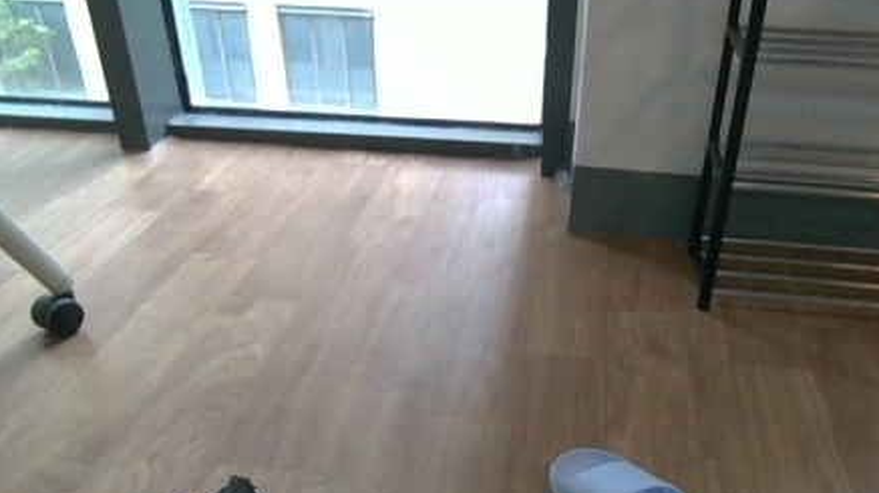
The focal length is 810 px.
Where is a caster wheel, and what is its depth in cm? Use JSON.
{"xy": [57, 312], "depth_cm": 101.5}
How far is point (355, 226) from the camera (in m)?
1.338
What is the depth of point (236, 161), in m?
1.584
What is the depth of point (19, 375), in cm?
96.3
